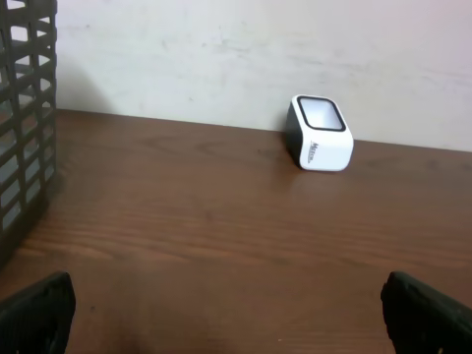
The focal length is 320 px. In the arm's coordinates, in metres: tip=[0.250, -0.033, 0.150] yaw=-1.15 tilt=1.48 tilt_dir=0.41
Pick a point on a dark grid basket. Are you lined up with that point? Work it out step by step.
Dark grid basket: pixel (10, 146)
Where the gripper would land if lowered vertically: below the image
Offset right in the image ≈ -0.154 m
Offset up in the image ≈ 0.151 m
Image right, in the arm's axes = (cos(yaw), sin(yaw)) = (cos(-1.15), sin(-1.15)) = (0.408, -0.913)
Image up, in the arm's axes = (-sin(yaw), cos(yaw)) = (0.913, 0.408)
Move = offset right × image right + offset up × image up = -0.154 × (0.408, -0.913) + 0.151 × (0.913, 0.408) = (0.075, 0.202) m
Target = tip + move = (0.250, -0.033) + (0.075, 0.202) = (0.325, 0.169) m
Length of the move = √(0.075² + 0.202²) = 0.215 m
Lined up (within 0.02 m)? 0.215 ≥ 0.02, so no
